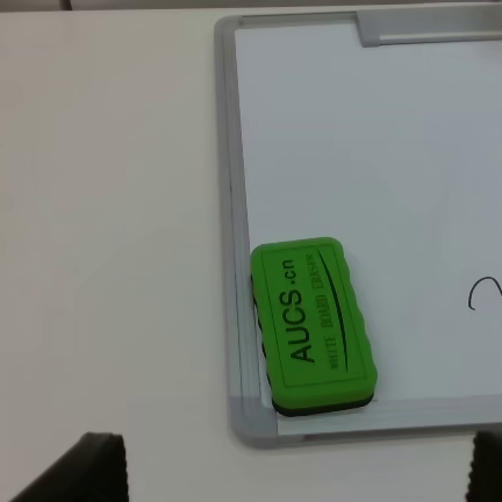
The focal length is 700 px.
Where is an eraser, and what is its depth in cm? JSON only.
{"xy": [309, 324], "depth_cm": 40.3}
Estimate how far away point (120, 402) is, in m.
0.401
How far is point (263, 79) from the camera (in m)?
0.563
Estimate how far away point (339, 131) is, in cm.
52.9
